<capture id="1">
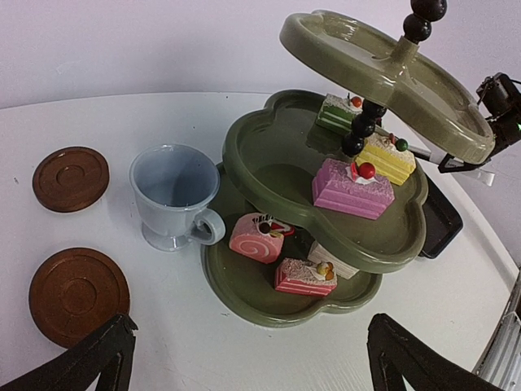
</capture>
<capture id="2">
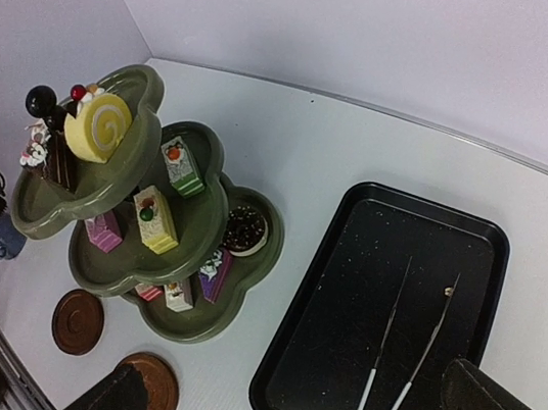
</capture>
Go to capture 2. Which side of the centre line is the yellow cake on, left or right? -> left
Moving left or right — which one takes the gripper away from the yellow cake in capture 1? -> left
